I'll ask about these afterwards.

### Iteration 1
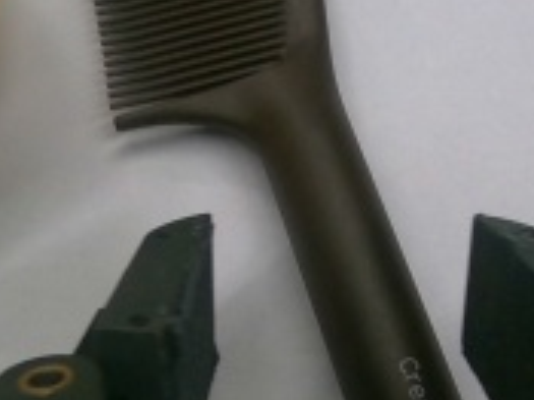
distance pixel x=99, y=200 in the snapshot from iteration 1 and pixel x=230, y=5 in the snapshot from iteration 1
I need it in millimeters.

Approximately 50 mm

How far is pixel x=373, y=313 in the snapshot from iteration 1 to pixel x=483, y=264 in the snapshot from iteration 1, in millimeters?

Approximately 22 mm


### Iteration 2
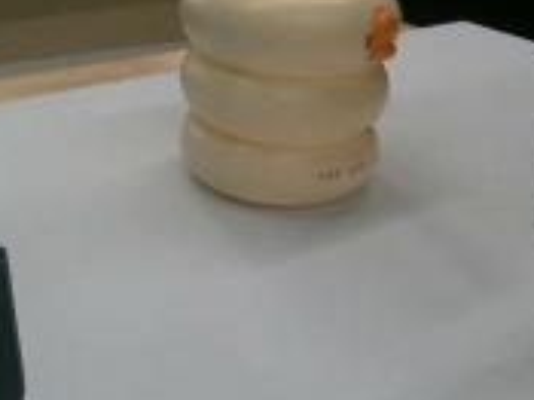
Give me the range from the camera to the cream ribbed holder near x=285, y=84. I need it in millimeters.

Approximately 297 mm

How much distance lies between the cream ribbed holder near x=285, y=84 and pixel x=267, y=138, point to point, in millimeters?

Approximately 26 mm


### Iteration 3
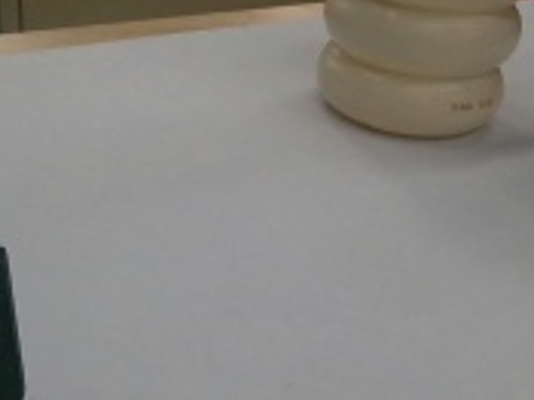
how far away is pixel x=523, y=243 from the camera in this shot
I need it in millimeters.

Approximately 275 mm


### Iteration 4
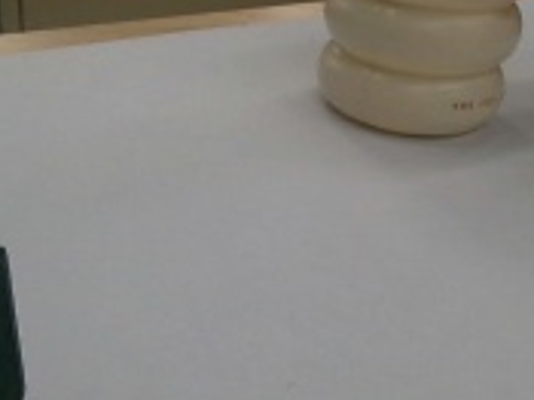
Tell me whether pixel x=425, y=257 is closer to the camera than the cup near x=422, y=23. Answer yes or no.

Yes

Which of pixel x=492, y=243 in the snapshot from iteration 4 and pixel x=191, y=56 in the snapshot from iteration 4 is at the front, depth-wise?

Pixel x=492, y=243 in the snapshot from iteration 4

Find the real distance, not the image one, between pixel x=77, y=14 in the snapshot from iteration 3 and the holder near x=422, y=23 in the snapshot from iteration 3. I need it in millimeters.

Approximately 1386 mm

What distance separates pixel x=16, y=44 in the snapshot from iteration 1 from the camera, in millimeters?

Approximately 148 mm

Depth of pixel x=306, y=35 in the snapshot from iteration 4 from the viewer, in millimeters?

Approximately 500 mm

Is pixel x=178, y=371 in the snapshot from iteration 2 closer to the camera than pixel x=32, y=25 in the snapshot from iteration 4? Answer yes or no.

Yes

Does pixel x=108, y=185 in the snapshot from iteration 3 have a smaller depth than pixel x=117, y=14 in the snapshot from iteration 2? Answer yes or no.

Yes

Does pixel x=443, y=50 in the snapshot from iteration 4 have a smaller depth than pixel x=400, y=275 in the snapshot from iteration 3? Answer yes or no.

No

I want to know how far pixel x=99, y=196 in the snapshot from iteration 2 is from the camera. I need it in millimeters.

Approximately 329 mm

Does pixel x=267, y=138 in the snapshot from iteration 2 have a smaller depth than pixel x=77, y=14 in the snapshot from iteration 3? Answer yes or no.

Yes

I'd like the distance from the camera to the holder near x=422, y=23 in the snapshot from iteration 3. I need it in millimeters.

Approximately 322 mm

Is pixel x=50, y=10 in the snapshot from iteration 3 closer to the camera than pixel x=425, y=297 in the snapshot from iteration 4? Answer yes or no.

No

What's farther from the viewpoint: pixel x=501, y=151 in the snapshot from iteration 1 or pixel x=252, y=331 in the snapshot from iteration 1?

Pixel x=501, y=151 in the snapshot from iteration 1

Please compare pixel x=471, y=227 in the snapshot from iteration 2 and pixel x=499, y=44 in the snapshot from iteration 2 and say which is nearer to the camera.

Pixel x=471, y=227 in the snapshot from iteration 2

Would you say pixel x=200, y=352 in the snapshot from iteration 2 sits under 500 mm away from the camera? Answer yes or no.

Yes

